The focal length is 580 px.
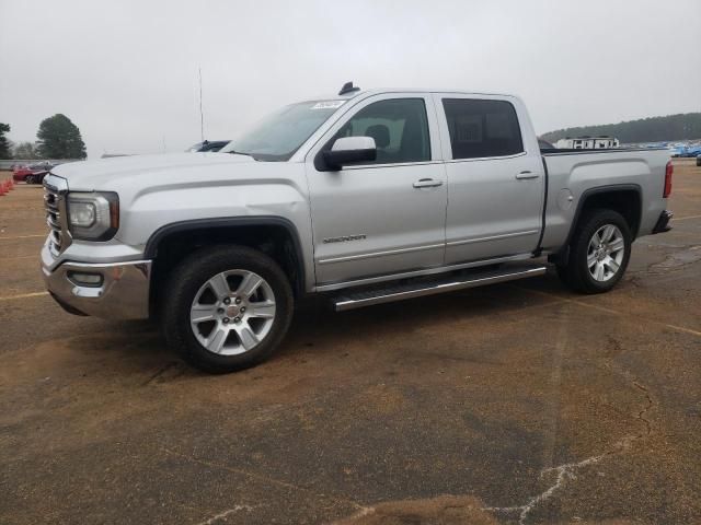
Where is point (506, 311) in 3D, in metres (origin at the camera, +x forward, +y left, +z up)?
(5.34, -1.43, -0.45)

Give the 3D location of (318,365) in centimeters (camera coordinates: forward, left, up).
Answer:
(403, 22, -72)

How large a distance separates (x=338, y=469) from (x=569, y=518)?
101 centimetres

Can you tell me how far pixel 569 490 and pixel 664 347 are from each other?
2252 millimetres

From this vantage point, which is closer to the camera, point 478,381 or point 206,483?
point 206,483

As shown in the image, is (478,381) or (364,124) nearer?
(478,381)

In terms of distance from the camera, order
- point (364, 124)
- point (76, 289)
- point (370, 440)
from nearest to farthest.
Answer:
point (370, 440) < point (76, 289) < point (364, 124)

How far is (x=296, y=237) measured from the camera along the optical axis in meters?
3.95

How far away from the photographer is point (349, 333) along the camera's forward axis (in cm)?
475

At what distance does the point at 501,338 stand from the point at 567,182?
5.72 feet

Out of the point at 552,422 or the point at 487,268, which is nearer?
the point at 552,422

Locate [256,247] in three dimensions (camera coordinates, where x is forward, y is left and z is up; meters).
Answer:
(4.15, 0.67, 0.11)

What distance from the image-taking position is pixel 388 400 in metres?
3.44

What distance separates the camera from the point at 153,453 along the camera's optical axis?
2.88 metres

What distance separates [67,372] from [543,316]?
3828 mm

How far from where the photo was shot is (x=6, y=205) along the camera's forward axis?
17.4 m

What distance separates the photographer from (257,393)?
3.58 metres

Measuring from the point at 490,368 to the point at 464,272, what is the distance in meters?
1.31

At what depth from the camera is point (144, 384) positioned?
3.73m

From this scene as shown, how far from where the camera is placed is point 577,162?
5.40m

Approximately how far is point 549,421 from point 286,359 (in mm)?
1837

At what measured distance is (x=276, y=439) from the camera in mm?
3010

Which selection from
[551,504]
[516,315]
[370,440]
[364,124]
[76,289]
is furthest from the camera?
[516,315]
